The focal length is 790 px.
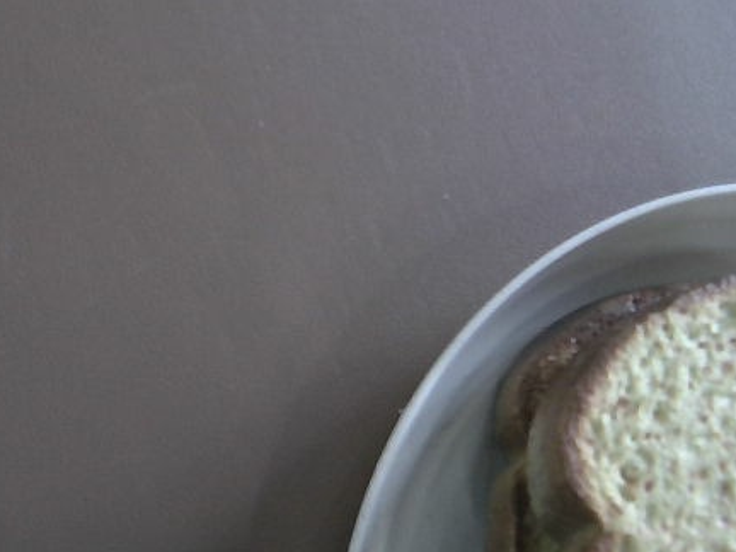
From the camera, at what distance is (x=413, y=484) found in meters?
0.166

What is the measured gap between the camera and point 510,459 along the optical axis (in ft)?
0.558

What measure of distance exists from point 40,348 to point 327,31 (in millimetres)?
99

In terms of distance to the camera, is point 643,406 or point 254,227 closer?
point 643,406

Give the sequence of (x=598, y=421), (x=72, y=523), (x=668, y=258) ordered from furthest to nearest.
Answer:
1. (x=668, y=258)
2. (x=72, y=523)
3. (x=598, y=421)

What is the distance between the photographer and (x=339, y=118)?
187 millimetres

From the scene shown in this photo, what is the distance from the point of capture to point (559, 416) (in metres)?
0.140

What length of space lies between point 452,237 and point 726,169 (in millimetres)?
75

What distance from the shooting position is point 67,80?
0.572 ft

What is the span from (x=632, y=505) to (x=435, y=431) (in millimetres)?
44

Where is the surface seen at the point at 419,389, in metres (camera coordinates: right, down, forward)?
(0.011, 0.023, 0.163)

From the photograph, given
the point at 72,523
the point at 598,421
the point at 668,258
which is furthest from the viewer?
the point at 668,258

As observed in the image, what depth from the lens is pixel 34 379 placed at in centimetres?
16.3

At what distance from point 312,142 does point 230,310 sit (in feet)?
0.144

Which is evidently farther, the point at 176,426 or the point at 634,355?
the point at 176,426

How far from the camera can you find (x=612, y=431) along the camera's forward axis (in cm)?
13.9

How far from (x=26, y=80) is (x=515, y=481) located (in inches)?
5.33

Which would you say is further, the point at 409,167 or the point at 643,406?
the point at 409,167

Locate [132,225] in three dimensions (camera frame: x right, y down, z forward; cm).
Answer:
(-5.2, -1.1, 17.3)

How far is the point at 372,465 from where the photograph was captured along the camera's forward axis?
0.176 m

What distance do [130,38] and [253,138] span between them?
36mm

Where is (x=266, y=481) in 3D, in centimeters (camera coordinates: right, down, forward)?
(-2.2, 4.5, 17.0)

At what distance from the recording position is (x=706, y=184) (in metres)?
0.205
